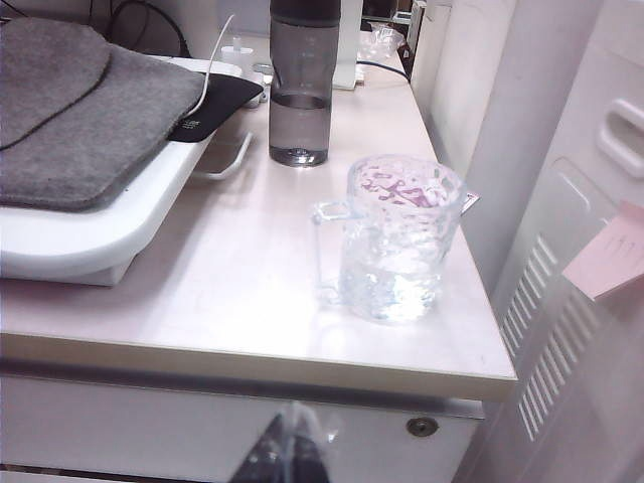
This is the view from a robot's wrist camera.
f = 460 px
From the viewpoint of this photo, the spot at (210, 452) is 14.8 inches away.
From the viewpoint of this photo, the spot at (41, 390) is 12.9 inches away.
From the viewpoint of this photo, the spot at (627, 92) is 14.3 inches away.
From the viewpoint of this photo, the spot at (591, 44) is 16.5 inches away.
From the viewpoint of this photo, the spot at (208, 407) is 13.3 inches away.
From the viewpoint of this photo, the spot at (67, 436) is 14.4 inches away.
